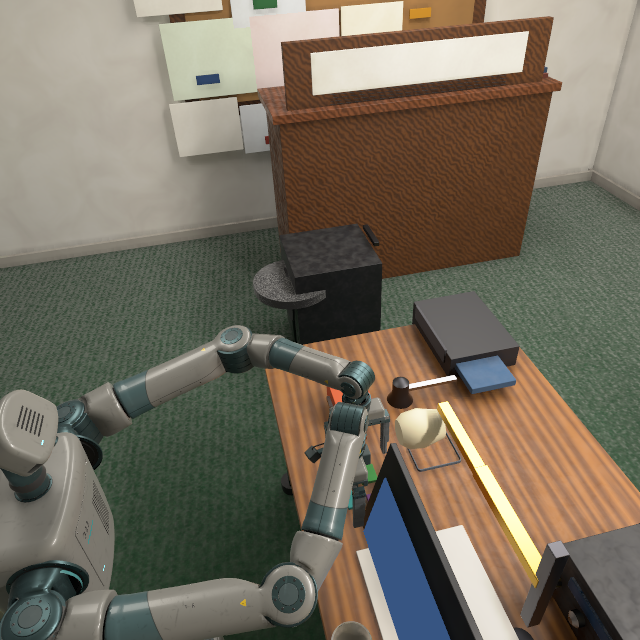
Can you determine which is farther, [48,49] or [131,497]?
[48,49]

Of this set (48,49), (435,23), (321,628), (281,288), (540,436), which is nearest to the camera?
(540,436)

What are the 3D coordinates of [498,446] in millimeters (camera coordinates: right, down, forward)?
(553, 392, 1686)

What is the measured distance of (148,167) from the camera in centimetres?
415.1

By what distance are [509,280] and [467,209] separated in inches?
23.04

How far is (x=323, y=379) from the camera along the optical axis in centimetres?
126.9

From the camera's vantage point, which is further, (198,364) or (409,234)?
(409,234)

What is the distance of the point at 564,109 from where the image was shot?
15.300ft

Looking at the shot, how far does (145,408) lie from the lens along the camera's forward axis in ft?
4.357

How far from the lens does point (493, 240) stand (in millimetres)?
3940

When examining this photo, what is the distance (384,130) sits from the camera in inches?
128.62

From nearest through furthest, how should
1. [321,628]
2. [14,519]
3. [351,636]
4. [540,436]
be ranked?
[14,519]
[351,636]
[540,436]
[321,628]

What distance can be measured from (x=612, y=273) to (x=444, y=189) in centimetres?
137.1

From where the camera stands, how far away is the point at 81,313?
374.5 centimetres

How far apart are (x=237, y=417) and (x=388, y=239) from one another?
5.341 feet

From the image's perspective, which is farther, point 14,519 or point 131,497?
point 131,497

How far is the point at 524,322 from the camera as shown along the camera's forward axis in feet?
11.298

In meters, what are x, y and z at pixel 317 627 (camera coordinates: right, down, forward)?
(-0.009, 1.157, 2.046)

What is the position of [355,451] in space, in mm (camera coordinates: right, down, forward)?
(70, 259, 1071)

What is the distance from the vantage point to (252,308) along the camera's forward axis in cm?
369.9

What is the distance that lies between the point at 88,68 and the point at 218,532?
3.139m

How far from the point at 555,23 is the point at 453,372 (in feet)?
11.950

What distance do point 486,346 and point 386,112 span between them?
1.846 meters
